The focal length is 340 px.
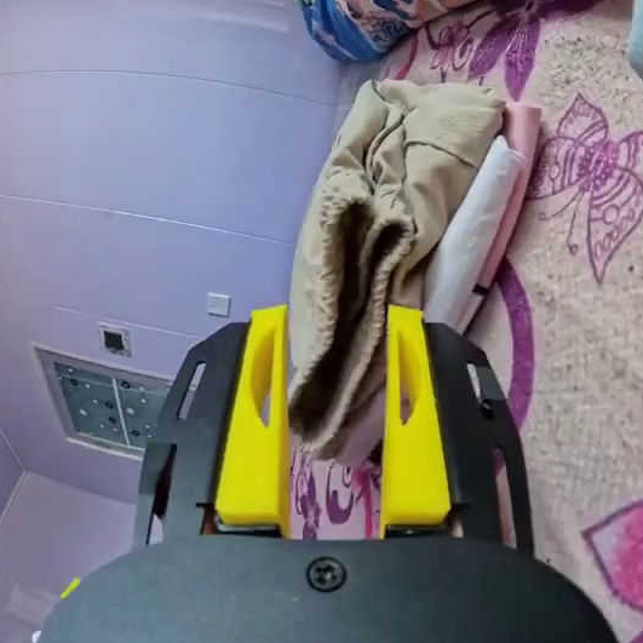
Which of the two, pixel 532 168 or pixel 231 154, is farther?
pixel 231 154

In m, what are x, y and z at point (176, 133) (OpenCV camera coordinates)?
(-0.559, -0.705, 1.118)

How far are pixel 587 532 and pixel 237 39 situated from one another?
144.8cm

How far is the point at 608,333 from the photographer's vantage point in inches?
4.40

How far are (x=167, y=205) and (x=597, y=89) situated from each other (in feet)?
4.670

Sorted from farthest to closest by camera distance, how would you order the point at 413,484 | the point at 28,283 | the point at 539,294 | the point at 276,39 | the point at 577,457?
1. the point at 28,283
2. the point at 276,39
3. the point at 539,294
4. the point at 577,457
5. the point at 413,484

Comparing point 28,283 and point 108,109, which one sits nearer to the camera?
point 108,109

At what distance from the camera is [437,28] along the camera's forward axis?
0.288 meters

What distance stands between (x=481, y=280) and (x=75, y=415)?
2623mm

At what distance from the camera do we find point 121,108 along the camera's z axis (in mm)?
1039

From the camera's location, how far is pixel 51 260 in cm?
134.3

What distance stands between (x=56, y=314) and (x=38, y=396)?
0.851m

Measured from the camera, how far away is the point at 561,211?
5.72 inches

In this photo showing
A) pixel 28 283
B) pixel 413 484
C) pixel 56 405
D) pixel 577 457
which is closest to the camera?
pixel 413 484

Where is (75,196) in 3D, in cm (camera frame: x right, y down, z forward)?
(-106.5, -52.6, 119.8)

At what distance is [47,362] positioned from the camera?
1692 mm

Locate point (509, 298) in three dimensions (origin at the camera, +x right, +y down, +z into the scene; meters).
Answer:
(0.110, -0.013, 0.182)

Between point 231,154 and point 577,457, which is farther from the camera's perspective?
point 231,154

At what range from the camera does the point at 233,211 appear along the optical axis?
1.290m

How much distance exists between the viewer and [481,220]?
16.6cm

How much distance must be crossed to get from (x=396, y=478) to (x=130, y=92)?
1505 mm

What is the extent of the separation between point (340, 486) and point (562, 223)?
0.392 m

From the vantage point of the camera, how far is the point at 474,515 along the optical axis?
5.8 centimetres
